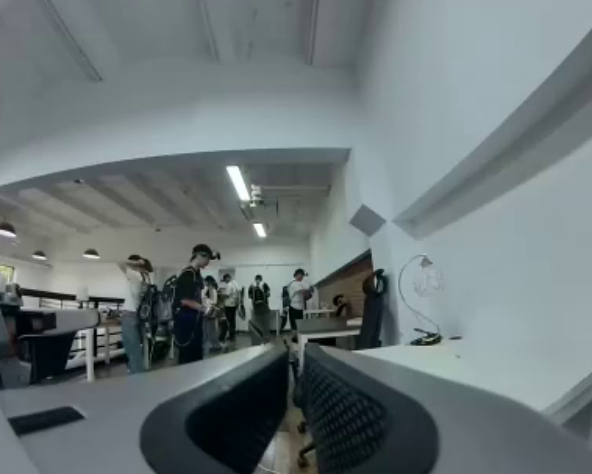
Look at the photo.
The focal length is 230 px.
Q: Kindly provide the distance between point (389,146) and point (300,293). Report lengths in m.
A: Roughly 3.725 m in a straight line.
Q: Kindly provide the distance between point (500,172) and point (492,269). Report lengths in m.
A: Roughly 0.403 m in a straight line.
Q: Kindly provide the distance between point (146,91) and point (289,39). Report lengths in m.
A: Roughly 1.525 m in a straight line.
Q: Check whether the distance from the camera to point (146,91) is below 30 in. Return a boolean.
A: False
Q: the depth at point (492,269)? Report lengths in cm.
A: Somewhere near 81.7 cm.
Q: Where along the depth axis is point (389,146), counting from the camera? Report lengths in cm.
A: Roughly 142.8 cm from the viewpoint.
